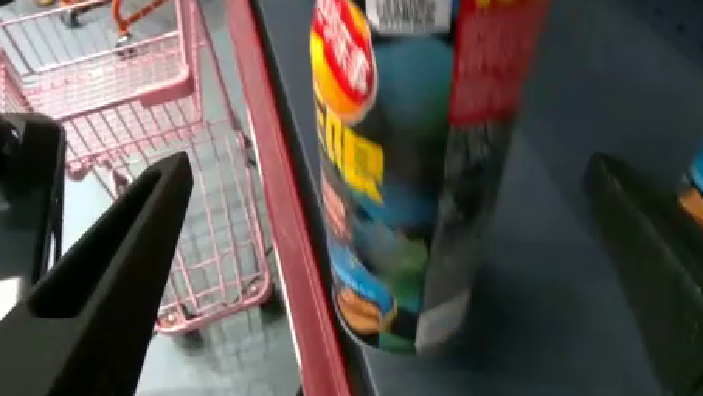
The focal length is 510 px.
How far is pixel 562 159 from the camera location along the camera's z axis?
31.5 centimetres

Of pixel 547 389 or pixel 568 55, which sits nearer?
pixel 547 389

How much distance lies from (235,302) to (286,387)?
9.43 inches

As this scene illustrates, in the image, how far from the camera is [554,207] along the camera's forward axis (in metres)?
0.291

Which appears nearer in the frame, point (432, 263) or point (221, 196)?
point (432, 263)

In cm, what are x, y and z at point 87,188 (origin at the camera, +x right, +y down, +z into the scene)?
(-86.0, -3.0, 162.4)

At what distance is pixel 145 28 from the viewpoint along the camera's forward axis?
6.896 feet

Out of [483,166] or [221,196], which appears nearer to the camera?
[483,166]

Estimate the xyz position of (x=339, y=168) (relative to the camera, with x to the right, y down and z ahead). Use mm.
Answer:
(-4, -9, 151)

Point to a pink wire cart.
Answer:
(117, 93)

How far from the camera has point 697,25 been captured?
1.178ft

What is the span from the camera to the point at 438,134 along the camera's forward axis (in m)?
0.129

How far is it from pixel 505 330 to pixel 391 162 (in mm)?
138

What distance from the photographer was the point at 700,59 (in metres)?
0.363

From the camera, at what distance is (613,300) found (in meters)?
0.247

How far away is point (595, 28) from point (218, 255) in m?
1.173

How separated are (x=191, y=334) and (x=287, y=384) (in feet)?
0.970

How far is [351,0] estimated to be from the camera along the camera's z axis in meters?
0.109
